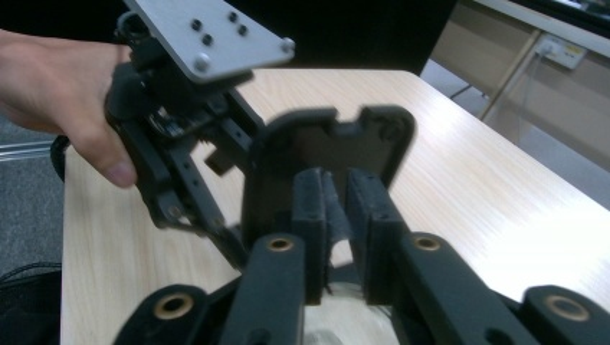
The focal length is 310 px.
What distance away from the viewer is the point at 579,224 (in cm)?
37.4

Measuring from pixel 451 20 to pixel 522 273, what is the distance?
4.478 feet

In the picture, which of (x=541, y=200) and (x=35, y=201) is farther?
(x=35, y=201)

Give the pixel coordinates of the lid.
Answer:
[324,141]

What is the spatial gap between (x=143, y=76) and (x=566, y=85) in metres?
1.41

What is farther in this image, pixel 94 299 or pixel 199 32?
pixel 94 299

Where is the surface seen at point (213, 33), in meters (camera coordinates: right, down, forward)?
(-0.039, -0.059, 0.133)

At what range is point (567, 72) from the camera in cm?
108.5

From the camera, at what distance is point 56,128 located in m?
0.17

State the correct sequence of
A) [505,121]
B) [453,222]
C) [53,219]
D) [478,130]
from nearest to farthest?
[453,222], [478,130], [53,219], [505,121]

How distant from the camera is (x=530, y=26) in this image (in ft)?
3.68

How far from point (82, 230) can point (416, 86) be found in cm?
55.1

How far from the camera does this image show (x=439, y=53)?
1.44 m

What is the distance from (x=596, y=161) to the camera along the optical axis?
109.7 cm

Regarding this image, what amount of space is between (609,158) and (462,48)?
66.9 centimetres

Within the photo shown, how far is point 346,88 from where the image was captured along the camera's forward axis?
506 mm

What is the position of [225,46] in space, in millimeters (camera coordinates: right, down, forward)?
(-34, -54, 133)

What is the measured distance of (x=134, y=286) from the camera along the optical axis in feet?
0.68
